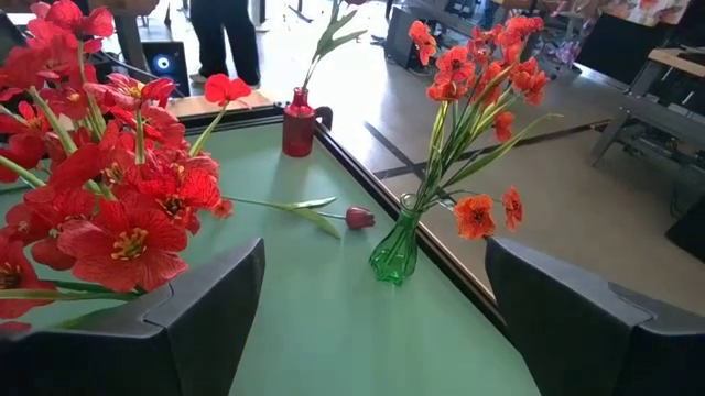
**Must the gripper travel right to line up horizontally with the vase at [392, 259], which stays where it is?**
yep

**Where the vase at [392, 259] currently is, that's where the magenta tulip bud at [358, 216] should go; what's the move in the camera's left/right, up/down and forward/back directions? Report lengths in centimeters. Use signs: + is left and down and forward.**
-4.4, +5.4, -6.8

